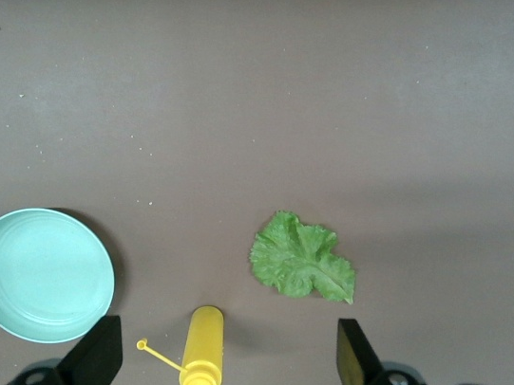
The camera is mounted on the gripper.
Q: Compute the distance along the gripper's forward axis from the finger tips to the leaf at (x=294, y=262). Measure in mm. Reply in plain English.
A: The leaf at (x=294, y=262) lies ahead of the gripper tips, along the gripper axis, by 351 millimeters.
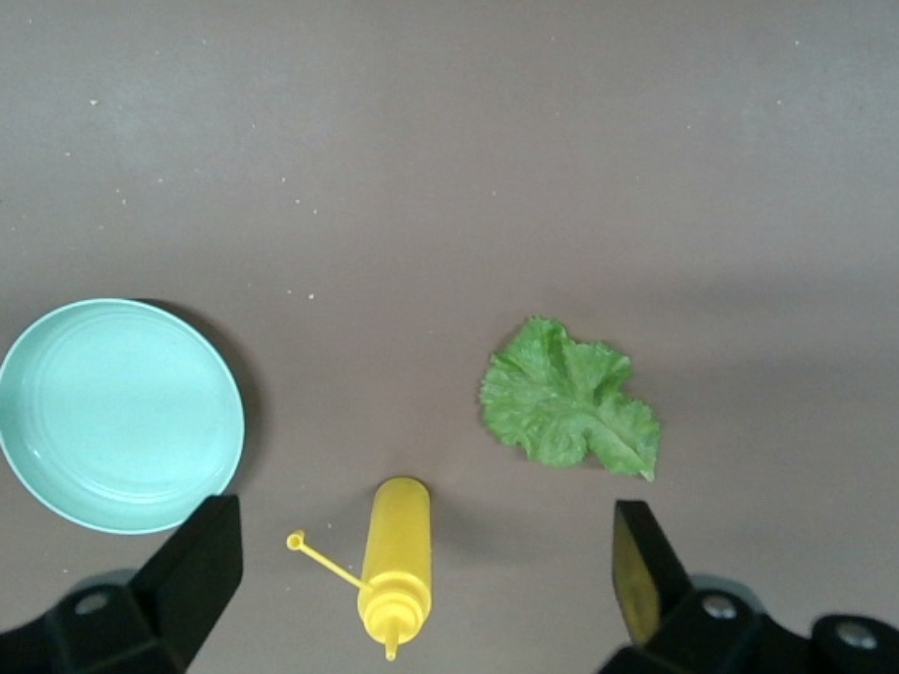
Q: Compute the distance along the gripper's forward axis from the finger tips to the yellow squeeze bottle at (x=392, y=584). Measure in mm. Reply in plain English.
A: The yellow squeeze bottle at (x=392, y=584) lies ahead of the gripper tips, along the gripper axis, by 225 millimeters.
